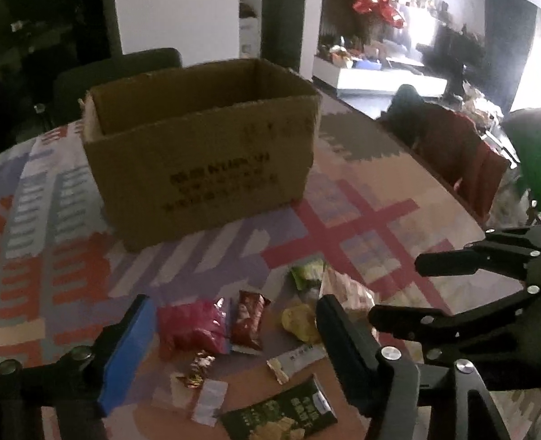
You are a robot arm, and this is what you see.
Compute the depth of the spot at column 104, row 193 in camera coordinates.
8.5 inches
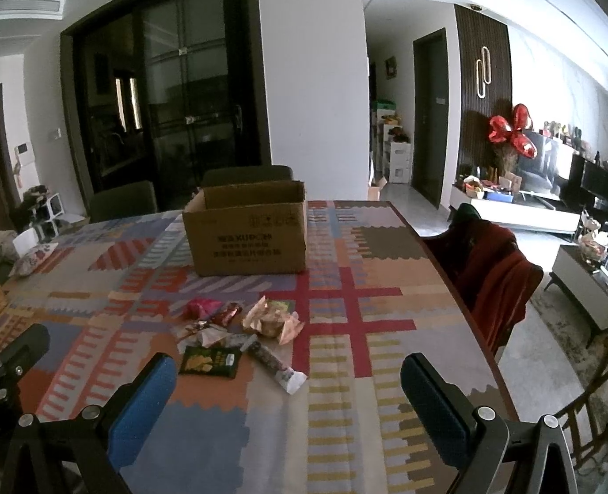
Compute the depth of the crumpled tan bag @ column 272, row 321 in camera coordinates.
14.9 inches
